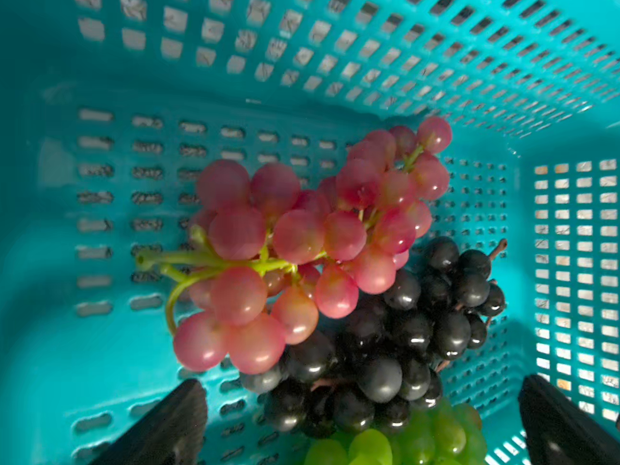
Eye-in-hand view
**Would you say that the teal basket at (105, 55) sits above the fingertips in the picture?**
yes

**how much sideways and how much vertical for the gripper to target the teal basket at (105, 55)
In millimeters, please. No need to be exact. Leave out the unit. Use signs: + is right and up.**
[-88, +81]

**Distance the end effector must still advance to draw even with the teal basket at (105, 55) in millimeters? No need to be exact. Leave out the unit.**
61

